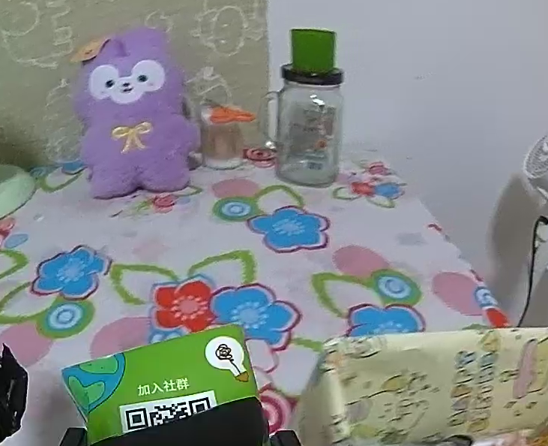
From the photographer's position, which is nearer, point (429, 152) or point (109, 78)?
point (109, 78)

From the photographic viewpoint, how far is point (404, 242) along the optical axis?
0.466 metres

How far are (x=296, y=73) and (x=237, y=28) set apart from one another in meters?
0.150

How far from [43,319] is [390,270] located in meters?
0.309

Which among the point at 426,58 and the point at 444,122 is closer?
the point at 426,58

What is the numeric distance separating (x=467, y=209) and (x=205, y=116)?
496 millimetres

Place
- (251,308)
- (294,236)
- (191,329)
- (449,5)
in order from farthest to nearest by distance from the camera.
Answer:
(449,5) → (294,236) → (251,308) → (191,329)

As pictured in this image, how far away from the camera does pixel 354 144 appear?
0.702m

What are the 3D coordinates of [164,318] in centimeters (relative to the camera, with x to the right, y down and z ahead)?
(-8.4, 7.3, 34.4)

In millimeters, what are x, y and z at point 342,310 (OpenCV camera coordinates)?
(56, 68, 365)

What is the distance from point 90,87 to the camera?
0.516 m

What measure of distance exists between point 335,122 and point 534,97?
1.431 ft

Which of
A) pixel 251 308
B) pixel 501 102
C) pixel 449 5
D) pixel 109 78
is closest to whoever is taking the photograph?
pixel 251 308

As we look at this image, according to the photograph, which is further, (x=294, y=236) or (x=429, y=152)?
(x=429, y=152)

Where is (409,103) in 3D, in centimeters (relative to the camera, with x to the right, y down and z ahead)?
(21.3, -19.0, 68.3)

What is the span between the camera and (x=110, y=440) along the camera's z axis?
0.308 ft

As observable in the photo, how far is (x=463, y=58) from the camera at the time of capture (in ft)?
2.154

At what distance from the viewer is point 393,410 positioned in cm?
21.6

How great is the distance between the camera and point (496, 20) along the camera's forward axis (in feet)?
2.060

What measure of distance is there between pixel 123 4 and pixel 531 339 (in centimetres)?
58.3

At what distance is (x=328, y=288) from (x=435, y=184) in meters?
0.453

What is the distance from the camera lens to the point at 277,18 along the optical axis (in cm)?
59.7

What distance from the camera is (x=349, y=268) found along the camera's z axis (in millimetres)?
418
